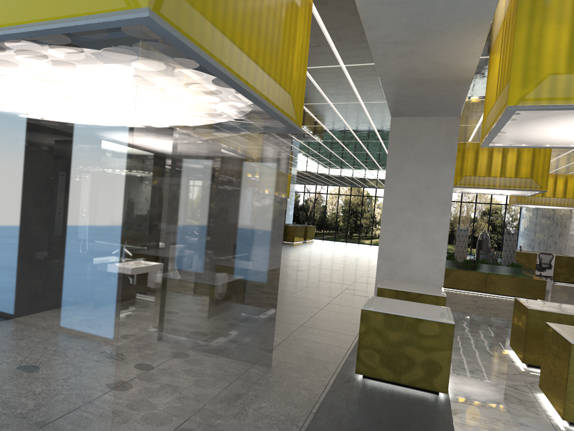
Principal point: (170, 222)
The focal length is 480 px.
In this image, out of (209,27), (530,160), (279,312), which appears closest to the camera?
(209,27)

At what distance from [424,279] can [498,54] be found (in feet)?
21.4

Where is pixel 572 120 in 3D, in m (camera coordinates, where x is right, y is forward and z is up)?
(5.57, 6.62, 1.41)

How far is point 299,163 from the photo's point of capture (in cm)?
3124

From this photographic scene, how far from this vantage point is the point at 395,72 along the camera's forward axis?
9023mm

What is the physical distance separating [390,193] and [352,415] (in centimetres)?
826

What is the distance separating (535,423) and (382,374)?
1938 millimetres

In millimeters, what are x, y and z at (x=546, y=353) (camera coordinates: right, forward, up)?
(5875, 7495, -2051)

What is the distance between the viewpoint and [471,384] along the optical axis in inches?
309

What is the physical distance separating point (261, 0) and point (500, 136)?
5370 mm

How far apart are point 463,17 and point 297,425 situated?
5.77m

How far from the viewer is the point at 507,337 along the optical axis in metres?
11.6

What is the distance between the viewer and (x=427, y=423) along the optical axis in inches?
243

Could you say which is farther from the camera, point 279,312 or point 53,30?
point 279,312

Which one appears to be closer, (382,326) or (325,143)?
(382,326)

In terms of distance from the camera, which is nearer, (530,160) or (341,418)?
(341,418)

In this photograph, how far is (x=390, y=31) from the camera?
7.10 metres

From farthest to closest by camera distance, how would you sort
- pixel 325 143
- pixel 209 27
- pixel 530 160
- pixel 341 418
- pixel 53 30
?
pixel 325 143, pixel 530 160, pixel 341 418, pixel 209 27, pixel 53 30

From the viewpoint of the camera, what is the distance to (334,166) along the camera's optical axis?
31.6 meters

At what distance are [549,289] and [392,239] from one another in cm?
1535

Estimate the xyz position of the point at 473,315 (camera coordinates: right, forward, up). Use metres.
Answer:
(8.92, 14.12, -2.74)

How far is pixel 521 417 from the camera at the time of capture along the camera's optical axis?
662cm

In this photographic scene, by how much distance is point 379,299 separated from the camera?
8.52 m
